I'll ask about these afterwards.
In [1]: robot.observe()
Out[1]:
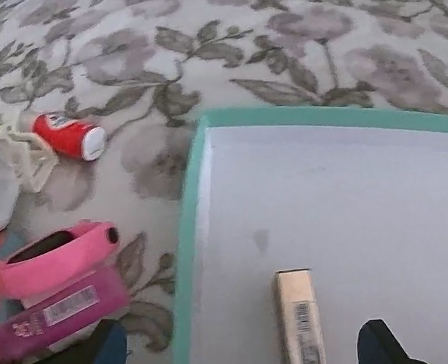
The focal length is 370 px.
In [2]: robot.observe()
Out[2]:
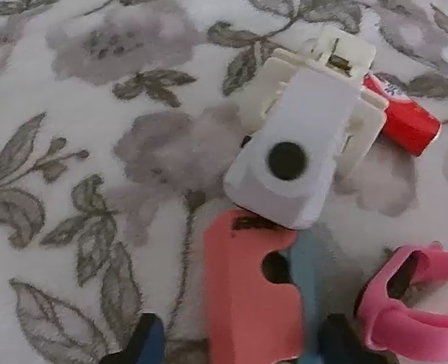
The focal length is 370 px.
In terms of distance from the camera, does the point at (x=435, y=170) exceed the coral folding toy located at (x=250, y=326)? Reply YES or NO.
YES.
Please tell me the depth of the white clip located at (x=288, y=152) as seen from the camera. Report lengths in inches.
4.2
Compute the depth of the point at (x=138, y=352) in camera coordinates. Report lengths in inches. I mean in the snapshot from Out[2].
3.4
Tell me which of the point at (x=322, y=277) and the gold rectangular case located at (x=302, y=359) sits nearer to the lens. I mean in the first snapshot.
gold rectangular case located at (x=302, y=359)
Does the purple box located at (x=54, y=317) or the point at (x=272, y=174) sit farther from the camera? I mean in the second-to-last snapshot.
point at (x=272, y=174)
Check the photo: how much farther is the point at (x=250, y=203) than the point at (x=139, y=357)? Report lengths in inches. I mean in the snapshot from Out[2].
1.0
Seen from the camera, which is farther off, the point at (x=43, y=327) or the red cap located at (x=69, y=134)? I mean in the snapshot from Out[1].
red cap located at (x=69, y=134)
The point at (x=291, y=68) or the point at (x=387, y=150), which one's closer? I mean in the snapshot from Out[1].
point at (x=387, y=150)
